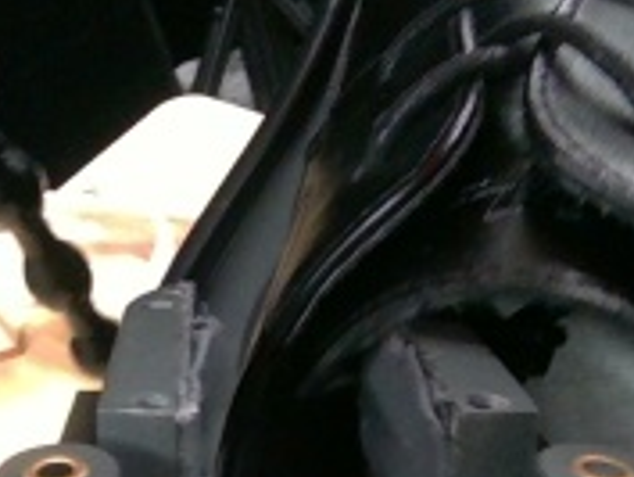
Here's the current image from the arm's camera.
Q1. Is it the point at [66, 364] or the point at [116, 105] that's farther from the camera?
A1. That's the point at [116, 105].

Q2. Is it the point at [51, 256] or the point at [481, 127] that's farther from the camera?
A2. That's the point at [51, 256].

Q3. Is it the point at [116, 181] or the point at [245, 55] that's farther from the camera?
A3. That's the point at [245, 55].

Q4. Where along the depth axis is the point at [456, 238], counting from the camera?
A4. The camera is 8.7 cm from the point at [456, 238].

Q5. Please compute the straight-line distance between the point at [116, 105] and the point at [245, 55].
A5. I'd say 30.6 cm.

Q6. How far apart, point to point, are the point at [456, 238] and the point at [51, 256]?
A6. It's about 10.9 cm.

